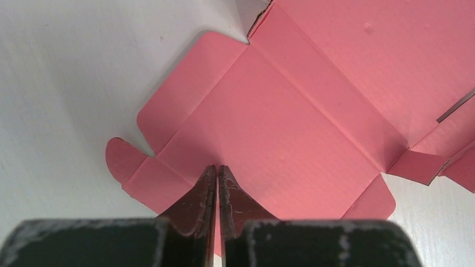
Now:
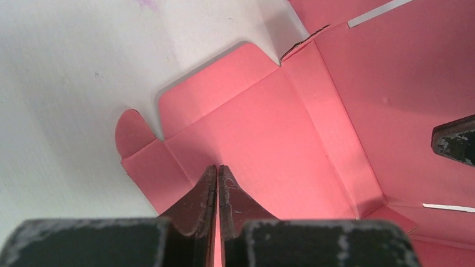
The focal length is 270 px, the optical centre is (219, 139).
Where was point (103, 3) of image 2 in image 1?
out of view
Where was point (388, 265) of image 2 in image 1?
on the gripper
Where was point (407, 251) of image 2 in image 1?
on the gripper
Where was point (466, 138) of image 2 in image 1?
moved
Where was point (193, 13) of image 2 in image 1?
out of view
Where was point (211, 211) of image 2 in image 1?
on the gripper
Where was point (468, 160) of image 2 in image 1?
moved
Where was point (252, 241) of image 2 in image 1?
on the gripper
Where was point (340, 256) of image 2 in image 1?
on the gripper
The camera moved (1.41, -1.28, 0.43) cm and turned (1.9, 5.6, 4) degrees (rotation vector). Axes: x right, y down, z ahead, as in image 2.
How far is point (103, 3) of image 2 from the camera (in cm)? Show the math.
In image 1: out of view, so can't triangulate
Estimated depth ≈ 12.9 cm
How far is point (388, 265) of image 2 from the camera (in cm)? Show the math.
In image 1: it moves with the camera, so can't triangulate
Estimated depth ≈ 3.0 cm
